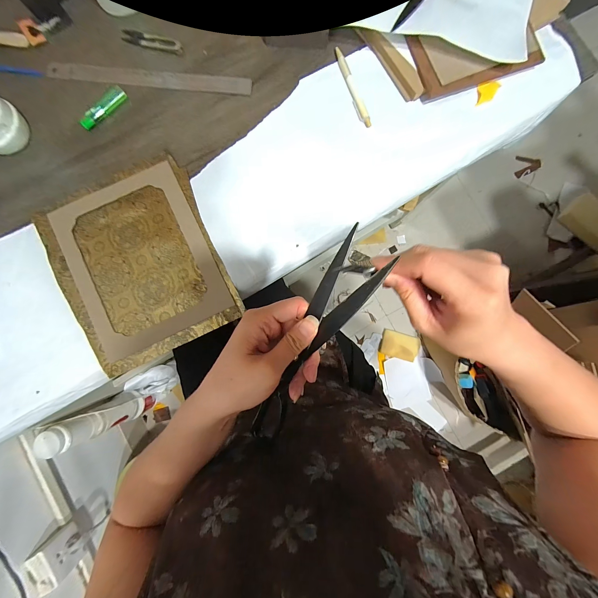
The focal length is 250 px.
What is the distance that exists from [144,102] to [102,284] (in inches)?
11.25

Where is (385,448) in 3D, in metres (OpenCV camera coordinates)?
(0.077, 0.133, 0.224)

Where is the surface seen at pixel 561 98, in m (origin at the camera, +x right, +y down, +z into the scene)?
(0.432, -0.330, 0.414)

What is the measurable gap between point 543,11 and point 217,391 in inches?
29.70

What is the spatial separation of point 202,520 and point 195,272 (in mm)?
290

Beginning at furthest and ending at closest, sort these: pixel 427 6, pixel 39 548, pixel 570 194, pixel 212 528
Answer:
pixel 570 194 → pixel 39 548 → pixel 427 6 → pixel 212 528

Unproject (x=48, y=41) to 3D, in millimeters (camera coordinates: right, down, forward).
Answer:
(-400, -411, 402)

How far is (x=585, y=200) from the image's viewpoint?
35.71 inches

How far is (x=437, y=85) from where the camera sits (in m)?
0.378

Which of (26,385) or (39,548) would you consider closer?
(26,385)

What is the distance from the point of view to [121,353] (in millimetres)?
371

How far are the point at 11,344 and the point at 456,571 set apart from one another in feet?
1.876

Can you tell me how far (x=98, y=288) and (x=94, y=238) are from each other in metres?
0.077

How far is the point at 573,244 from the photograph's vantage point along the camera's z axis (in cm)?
108.7

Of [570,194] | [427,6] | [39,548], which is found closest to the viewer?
[427,6]

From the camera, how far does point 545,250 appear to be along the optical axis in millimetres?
1099

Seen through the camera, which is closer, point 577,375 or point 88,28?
point 577,375

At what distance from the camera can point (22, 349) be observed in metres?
0.370

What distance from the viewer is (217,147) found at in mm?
396

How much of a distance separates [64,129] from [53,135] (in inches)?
0.71

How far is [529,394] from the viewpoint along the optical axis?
0.240 meters

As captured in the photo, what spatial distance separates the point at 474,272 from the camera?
17.0cm

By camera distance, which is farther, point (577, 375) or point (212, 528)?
point (577, 375)
